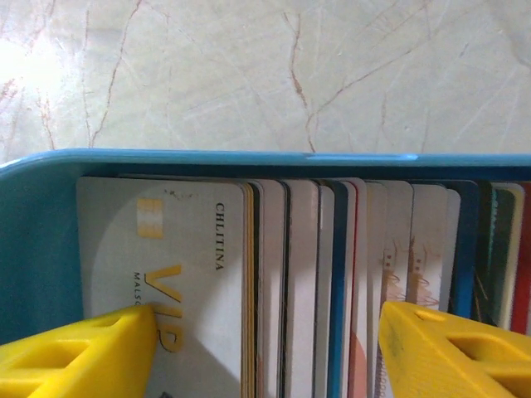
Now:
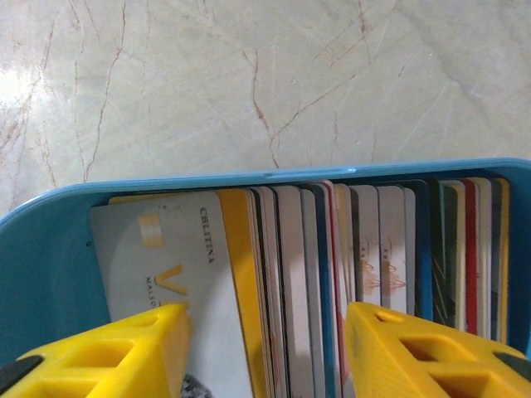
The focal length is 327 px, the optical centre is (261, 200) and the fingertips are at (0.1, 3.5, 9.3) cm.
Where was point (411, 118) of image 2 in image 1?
[471, 106]
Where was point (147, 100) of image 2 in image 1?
[168, 62]
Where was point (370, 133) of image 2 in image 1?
[422, 120]
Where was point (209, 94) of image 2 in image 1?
[241, 60]
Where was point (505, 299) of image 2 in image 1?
out of view
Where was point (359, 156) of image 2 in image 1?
[408, 145]
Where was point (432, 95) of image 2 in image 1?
[497, 81]
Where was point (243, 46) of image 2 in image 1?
[284, 7]
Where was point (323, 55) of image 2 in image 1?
[376, 23]
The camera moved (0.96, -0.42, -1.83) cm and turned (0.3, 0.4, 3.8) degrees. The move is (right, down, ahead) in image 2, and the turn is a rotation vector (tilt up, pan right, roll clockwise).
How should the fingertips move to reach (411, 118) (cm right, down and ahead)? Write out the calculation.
Match in image 1: (471, 106)
Lens distortion: small
Corrected for the turn = (471, 106) rotated by (-0.3, -0.4, -3.8) degrees = (461, 95)
Shift in x = 461 - 411 = 50 px
Pixels from centre = 461 - 261 = 200 px
Depth = (focal length * move right - pixels from centre * move ahead) / shift = (327 * 0.96 - 200 * (-1.83)) / 50 = (313.92 - (-366)) / 50 = 679.92 / 50 = 13.6 cm
Right of the camera = (x - centre x) * depth / focal length = (411 - 261) * 13.6 / 327 = 6.2 cm
Down from the camera = (y - centre y) * depth / focal length = (118 - 200) * 13.6 / 327 = -3.4 cm
Offset = (right, down, depth) - fingertips = (6.2, -3.4, 13.6) - (0.1, 3.5, 9.3) = (6.1, -6.9, 4.3) cm
Between the fingers? no
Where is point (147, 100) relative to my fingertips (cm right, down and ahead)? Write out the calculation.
Match in image 1: (168, 62)
Lens distortion: small
Corrected for the turn = (168, 62) rotated by (-0.3, -0.4, -3.8) degrees = (157, 70)
Shift in y = 70 - 100 = -30 px
Pixels from centre = 70 - 200 = -130 px
Depth = (focal length * move down - pixels from centre * move ahead) / shift = (327 * (-0.42) - (-130) * (-1.83)) / (-30) = (-137.34 - 237.9) / (-30) = -375.24 / (-30) = 12.5 cm
Right of the camera = (x - centre x) * depth / focal length = (147 - 261) * 12.5 / 327 = -4.4 cm
Down from the camera = (y - centre y) * depth / focal length = (100 - 200) * 12.5 / 327 = -3.8 cm
Offset = (right, down, depth) - fingertips = (-4.4, -3.8, 12.5) - (0.1, 3.5, 9.3) = (-4.5, -7.3, 3.2) cm
Between the fingers? no
